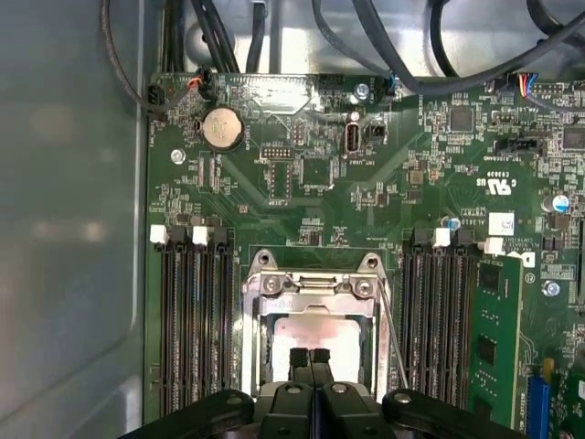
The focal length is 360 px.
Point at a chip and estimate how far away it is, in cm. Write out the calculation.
Pixel: (462, 114)
Endpoints: (461, 107), (461, 131)
Size in the image = 131 − 107 = 24 px
Actual size ≈ 1.2 cm
Depth = focal length × actual size / size in the image = 360 × 1.2 / 24 = 18.0 cm
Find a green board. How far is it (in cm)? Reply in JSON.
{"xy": [289, 194], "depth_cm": 18.8}
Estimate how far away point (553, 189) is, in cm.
18.4
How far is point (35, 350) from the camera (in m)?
0.115
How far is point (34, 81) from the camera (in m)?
0.109
